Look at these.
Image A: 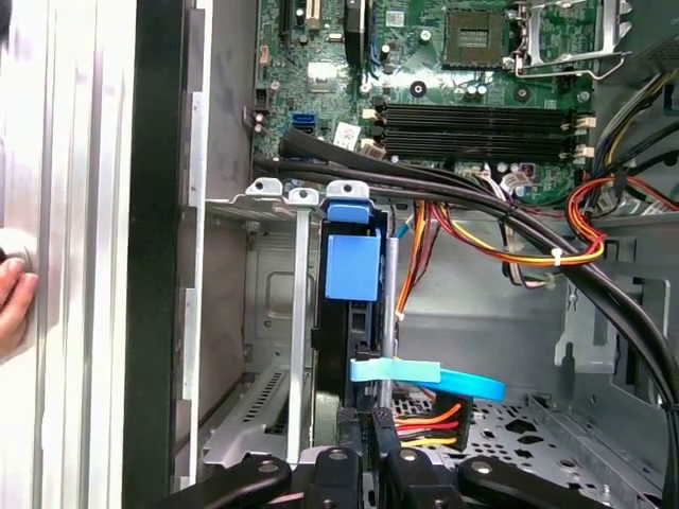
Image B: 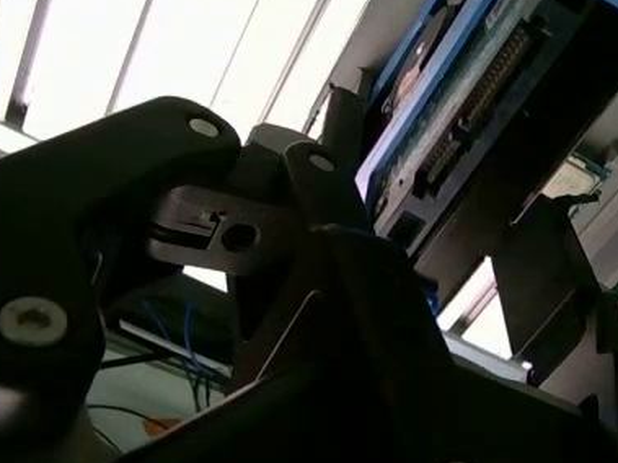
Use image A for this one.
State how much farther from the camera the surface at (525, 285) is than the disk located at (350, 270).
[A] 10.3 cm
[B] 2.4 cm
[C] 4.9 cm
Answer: [A]
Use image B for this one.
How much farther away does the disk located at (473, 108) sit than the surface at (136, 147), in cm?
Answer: 2.1 cm
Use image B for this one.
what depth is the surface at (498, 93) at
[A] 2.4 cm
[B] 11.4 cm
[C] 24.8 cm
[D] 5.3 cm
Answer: [B]
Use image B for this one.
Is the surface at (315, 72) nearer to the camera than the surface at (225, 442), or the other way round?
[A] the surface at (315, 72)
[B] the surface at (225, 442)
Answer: [B]
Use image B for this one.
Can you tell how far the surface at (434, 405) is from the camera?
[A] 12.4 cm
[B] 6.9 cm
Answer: [B]
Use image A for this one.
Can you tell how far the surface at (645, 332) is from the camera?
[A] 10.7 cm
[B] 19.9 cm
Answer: [B]
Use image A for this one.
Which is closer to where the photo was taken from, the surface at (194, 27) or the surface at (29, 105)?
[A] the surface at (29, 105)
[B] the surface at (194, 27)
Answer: [B]
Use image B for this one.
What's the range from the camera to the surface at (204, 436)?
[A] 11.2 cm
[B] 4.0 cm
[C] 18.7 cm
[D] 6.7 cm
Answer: [D]
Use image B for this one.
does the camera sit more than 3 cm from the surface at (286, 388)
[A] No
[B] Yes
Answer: [B]
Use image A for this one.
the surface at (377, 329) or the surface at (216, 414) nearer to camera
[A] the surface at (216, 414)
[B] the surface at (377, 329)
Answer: [B]
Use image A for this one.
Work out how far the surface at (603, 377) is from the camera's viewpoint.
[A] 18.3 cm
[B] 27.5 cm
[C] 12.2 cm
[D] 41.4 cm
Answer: [B]
